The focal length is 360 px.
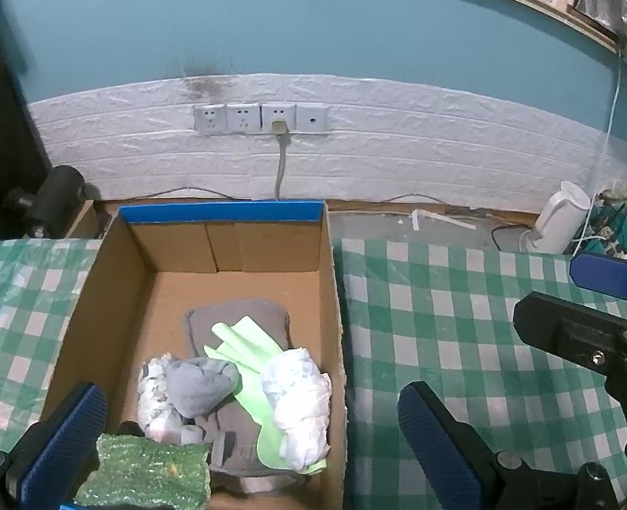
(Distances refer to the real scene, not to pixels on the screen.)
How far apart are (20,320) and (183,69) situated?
0.67 metres

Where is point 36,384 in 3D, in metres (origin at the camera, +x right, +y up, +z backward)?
(-0.328, -0.155, -0.317)

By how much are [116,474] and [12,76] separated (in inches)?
40.47

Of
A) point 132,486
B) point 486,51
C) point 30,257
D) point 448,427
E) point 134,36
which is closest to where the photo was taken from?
point 448,427

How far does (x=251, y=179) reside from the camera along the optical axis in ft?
3.30

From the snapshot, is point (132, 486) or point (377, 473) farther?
point (377, 473)

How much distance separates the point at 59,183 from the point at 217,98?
19.59 inches

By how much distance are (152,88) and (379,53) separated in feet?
1.83

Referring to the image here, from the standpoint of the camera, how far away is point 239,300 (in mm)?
393

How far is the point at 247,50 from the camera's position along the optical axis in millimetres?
729

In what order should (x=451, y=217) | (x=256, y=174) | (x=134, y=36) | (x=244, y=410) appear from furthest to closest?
(x=451, y=217) → (x=256, y=174) → (x=134, y=36) → (x=244, y=410)

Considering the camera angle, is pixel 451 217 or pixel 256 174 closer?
pixel 256 174

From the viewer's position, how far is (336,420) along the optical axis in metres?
0.23

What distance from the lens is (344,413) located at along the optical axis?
0.723 ft

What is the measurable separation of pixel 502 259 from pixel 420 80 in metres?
0.54

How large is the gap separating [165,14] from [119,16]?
0.368 ft

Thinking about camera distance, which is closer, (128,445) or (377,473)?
(128,445)

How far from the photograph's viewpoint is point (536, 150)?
0.93 m

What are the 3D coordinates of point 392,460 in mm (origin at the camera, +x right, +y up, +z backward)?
(83, -191, -297)

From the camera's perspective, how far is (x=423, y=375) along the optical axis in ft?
1.21

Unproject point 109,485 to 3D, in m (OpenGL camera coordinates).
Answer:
(-0.142, -0.168, -0.191)

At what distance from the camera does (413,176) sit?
3.343 feet

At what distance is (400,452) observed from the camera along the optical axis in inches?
12.02
